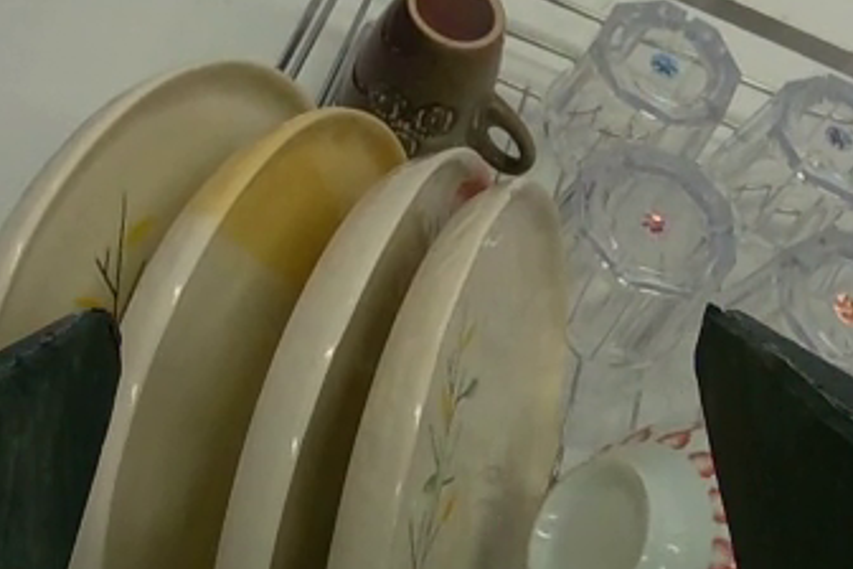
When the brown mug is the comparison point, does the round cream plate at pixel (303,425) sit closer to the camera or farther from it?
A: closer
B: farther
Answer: A: closer
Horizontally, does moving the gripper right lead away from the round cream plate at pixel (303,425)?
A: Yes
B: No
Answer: A: Yes
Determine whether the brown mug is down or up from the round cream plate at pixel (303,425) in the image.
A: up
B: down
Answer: A: up
